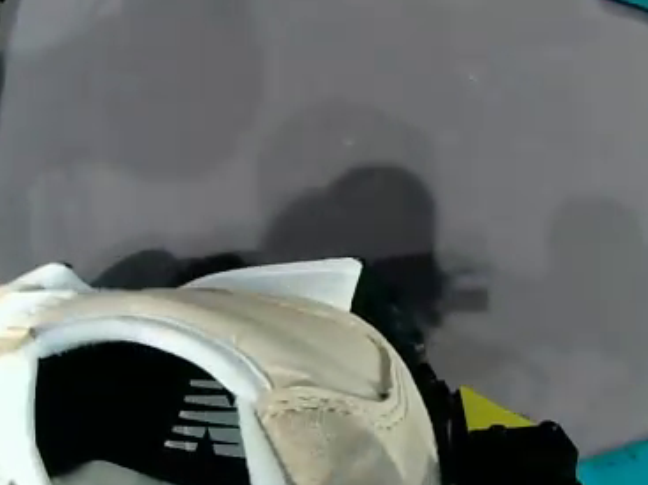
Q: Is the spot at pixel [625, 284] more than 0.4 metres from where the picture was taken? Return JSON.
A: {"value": false}
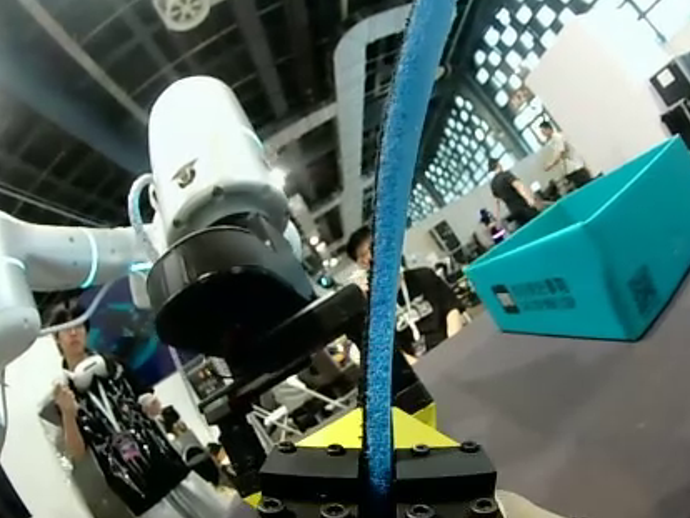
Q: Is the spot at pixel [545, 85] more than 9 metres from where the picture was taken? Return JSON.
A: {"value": false}
